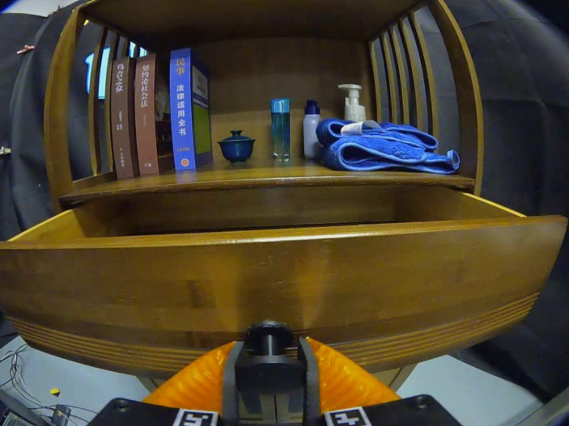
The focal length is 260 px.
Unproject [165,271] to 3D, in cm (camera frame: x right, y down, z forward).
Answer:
(-6.2, 3.4, 12.5)

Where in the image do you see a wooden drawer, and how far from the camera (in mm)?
[268,280], 131 mm

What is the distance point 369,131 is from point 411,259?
235 mm

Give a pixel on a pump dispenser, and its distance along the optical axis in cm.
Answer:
[353, 104], 47.6 cm

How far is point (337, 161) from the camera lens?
0.30m

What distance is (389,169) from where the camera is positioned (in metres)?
0.31

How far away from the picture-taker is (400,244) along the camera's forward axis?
0.13 meters

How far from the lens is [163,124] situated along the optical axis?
42.3 cm

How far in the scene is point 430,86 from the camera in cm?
31.7

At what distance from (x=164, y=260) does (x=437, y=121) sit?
40.9 centimetres

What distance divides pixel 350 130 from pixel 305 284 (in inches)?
9.80

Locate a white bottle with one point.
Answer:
(312, 130)

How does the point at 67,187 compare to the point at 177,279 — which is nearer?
the point at 177,279

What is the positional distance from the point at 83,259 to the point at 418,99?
491 millimetres

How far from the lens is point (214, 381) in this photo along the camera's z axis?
8.9 cm

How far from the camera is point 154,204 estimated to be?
1.289ft

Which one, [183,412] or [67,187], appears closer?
[183,412]

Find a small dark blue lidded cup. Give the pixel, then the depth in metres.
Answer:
(237, 146), 0.462 metres

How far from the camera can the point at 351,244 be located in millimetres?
130

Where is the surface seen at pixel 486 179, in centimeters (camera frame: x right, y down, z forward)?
(65.2, -14.4, 67.0)

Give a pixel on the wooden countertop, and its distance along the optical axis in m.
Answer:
(268, 176), 0.272 m

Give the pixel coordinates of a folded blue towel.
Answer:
[389, 147]

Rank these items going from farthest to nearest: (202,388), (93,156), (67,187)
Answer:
1. (93,156)
2. (67,187)
3. (202,388)
